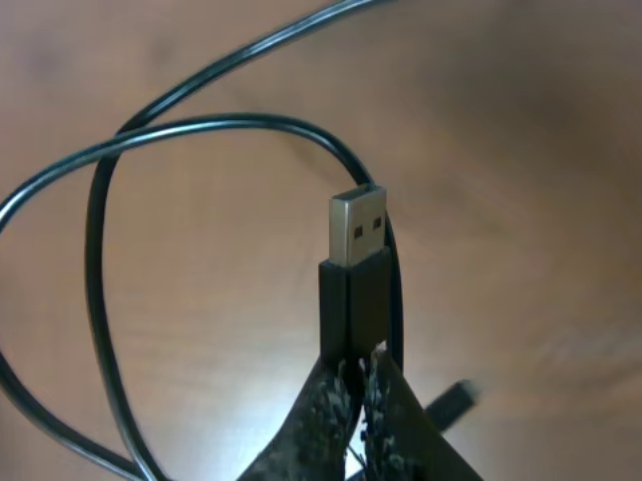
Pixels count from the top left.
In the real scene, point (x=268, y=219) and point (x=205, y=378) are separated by 11.3 centimetres, point to point.
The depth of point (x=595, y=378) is 25.2 centimetres.
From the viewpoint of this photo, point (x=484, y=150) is 26.7 centimetres away.
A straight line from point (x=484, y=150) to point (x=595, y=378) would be 15.6 centimetres long.
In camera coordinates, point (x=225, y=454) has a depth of 28.8 centimetres.
